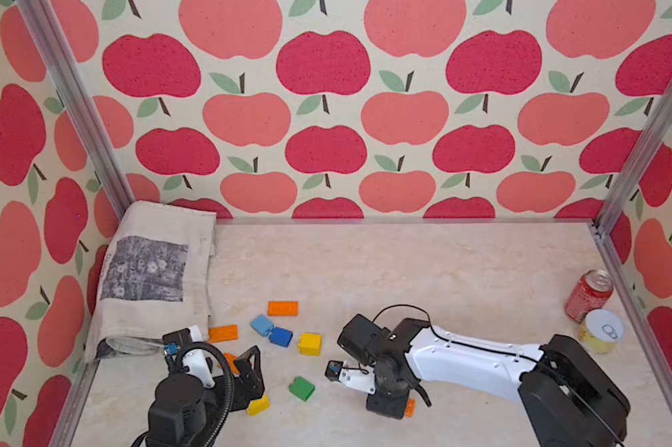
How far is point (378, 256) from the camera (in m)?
1.18
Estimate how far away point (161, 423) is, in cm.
57.5
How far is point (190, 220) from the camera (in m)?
1.17
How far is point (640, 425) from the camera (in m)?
0.91
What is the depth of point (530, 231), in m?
1.23
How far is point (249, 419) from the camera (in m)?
0.91
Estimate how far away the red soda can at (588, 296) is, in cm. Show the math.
Endpoints: (570, 321), (607, 270)
True size ~ 12.7 cm
Size in pixels = sqrt((607 - 570)**2 + (321 - 270)**2) = 63 px
Focal length ~ 490 px
Depth = focal length * true size / size in pixels = 490 * 12.7 / 63 = 98.8 cm
